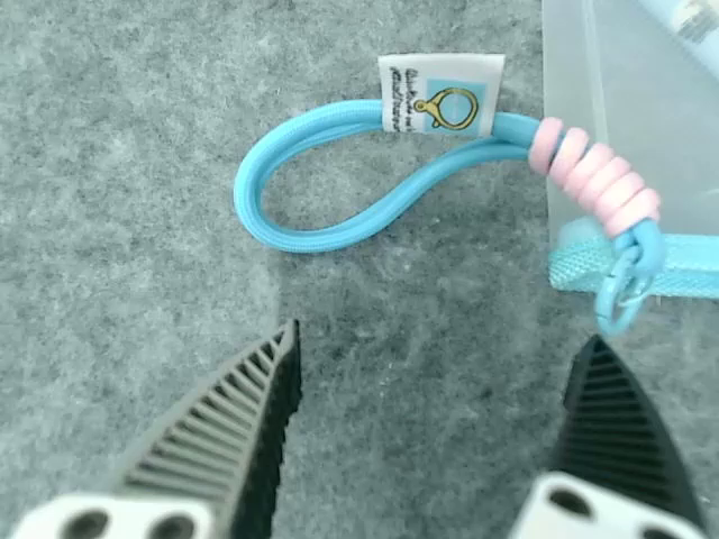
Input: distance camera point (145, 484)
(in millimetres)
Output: 83
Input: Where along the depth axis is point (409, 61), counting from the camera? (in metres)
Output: 0.107
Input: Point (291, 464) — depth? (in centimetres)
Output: 13.1
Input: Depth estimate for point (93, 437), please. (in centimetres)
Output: 13.1
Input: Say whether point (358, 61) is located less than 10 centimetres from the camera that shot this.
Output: Nope
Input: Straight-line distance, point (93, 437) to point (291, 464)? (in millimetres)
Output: 51
